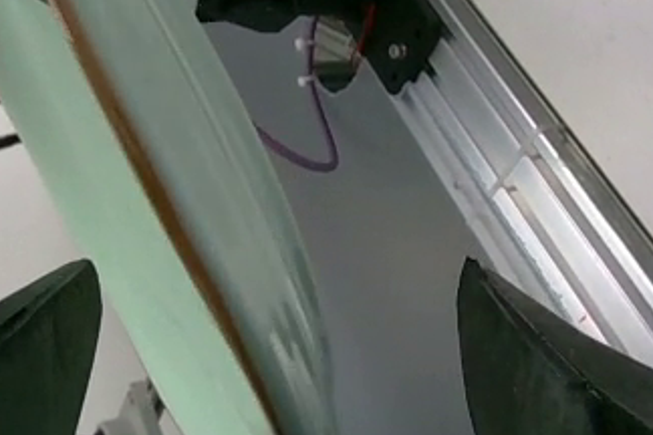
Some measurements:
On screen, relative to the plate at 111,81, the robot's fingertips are lower.
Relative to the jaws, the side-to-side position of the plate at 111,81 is 16 mm left.
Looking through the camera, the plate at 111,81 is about 87 mm away.
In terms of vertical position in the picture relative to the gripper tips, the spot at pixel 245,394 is further down.
